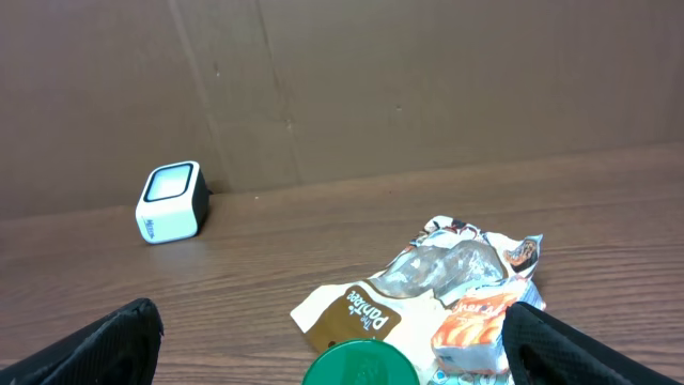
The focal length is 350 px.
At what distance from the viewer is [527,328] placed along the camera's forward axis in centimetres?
8.3

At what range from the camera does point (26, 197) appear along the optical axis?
0.770m

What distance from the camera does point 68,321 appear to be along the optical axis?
0.411 m

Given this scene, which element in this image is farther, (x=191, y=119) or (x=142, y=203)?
(x=191, y=119)

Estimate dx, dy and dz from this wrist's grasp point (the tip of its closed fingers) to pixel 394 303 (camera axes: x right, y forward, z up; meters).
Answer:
(0.049, 0.209, -0.063)

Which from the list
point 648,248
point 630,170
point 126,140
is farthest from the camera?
point 126,140

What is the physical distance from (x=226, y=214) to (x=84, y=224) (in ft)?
1.037

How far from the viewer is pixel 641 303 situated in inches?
11.60

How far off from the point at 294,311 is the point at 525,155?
0.468 m

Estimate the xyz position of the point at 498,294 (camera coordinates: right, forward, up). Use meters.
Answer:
(0.116, 0.251, -0.075)

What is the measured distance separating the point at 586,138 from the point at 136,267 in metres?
0.725

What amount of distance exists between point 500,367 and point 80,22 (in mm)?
760

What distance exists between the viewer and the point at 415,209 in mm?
504

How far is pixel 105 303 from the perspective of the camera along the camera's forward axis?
16.95 inches

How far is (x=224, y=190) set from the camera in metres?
0.692

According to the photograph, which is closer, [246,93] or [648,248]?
[648,248]

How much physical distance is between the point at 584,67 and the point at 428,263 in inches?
16.23

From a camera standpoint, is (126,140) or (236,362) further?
(126,140)

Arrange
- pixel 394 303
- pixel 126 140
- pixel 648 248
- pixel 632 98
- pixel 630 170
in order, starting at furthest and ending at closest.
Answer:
pixel 126 140
pixel 632 98
pixel 630 170
pixel 648 248
pixel 394 303

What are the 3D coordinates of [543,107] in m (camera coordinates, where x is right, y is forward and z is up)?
(0.325, 0.548, 0.133)

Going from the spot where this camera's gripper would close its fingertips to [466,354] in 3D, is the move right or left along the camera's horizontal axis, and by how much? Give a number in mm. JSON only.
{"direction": "right", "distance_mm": 82}

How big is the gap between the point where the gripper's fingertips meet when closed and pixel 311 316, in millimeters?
252

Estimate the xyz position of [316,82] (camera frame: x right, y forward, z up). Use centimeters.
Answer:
(-3.7, 57.4, 17.9)

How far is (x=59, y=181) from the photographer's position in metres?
0.734

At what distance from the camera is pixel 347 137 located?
60.9 centimetres

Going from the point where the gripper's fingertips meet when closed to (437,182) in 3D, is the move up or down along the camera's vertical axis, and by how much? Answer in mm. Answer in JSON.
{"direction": "up", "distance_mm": 49}

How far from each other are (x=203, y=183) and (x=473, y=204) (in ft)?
1.455
